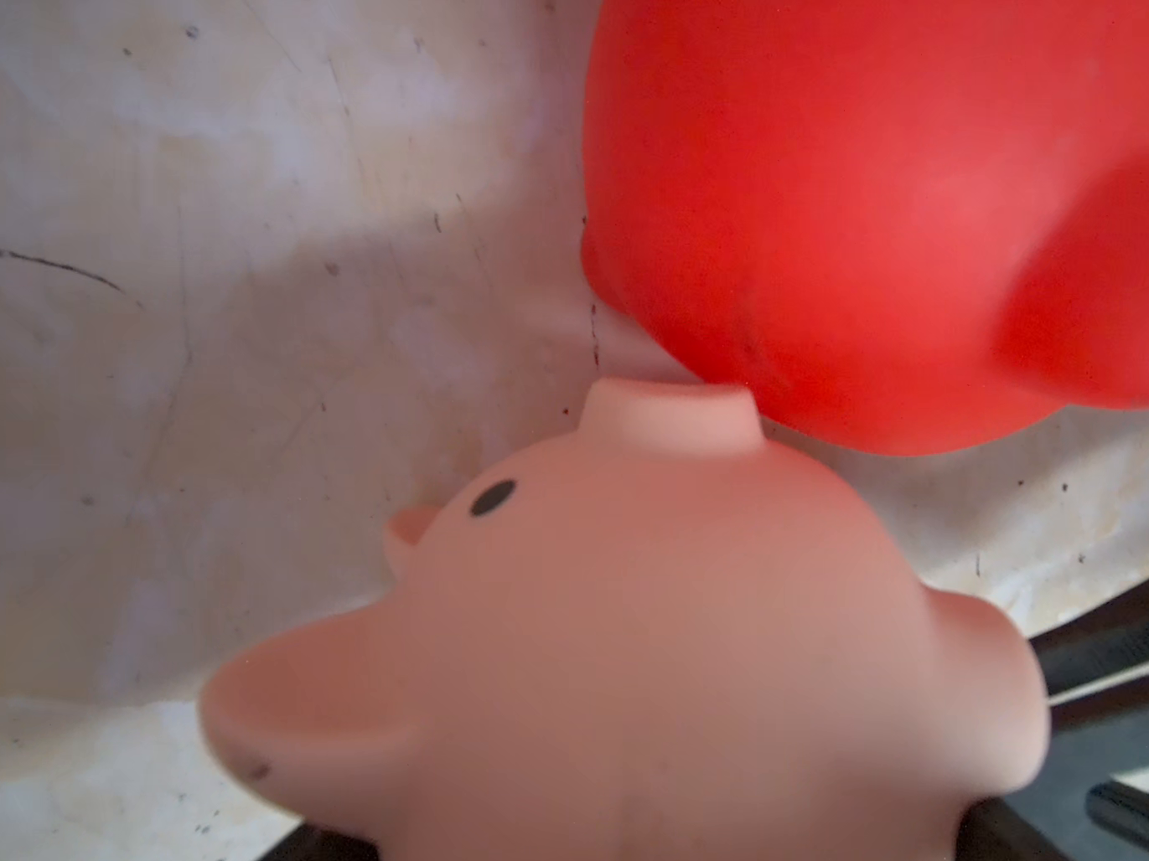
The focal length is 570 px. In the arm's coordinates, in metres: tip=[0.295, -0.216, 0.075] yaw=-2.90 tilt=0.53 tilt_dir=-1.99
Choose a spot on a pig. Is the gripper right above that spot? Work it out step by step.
Pig: pixel (920, 216)
Spot straight below the gripper: (658, 808)
Gap right in the image ≈ 0.025 m
Gap up in the image ≈ 0.084 m
Image right, in the arm's axes = (cos(yaw), sin(yaw)) = (cos(-2.90), sin(-2.90)) = (-0.971, -0.239)
Image up, in the arm's axes = (-sin(yaw), cos(yaw)) = (0.239, -0.971)
Move = gap right × image right + gap up × image up = 0.025 × (-0.971, -0.239) + 0.084 × (0.239, -0.971) = (-0.004, -0.088) m
Goal = tip + move = (0.295, -0.216) + (-0.004, -0.088) = (0.291, -0.304) m
Length of the move = √((-0.004)² + (-0.088)²) = 0.088 m
Lined up (within 0.02 m)? 0.088 ≥ 0.02, so no
